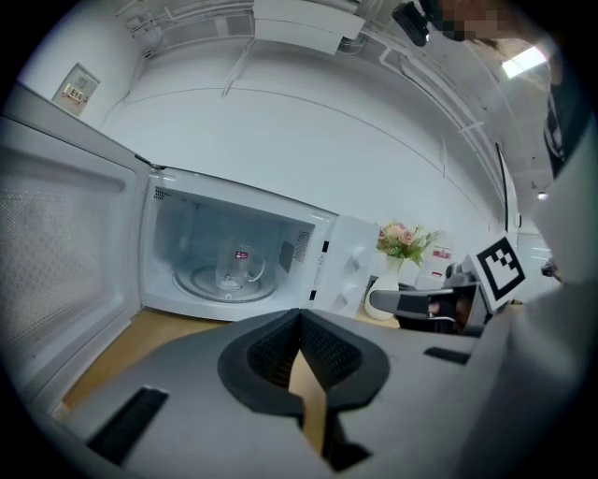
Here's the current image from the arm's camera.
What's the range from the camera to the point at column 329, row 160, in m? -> 1.053 m
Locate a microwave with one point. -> column 348, row 253
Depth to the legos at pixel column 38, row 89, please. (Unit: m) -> No legos in view, so I can't say.
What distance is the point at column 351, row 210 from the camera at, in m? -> 1.101 m
